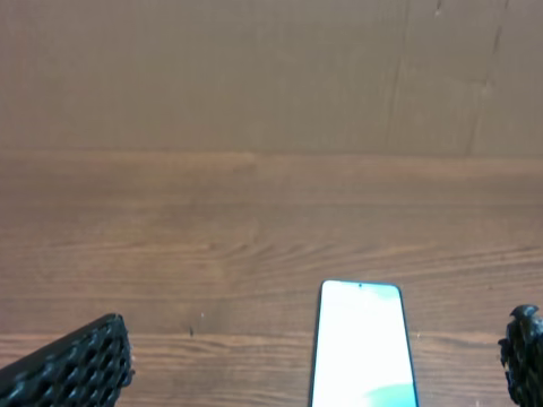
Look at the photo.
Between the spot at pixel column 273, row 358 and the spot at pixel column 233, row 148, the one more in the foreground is the spot at pixel column 273, row 358.
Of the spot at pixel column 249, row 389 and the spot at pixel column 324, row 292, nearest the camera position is the spot at pixel column 249, row 389.
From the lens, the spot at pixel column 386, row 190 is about 50.9 centimetres away.
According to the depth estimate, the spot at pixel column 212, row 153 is 62.1 centimetres from the camera.
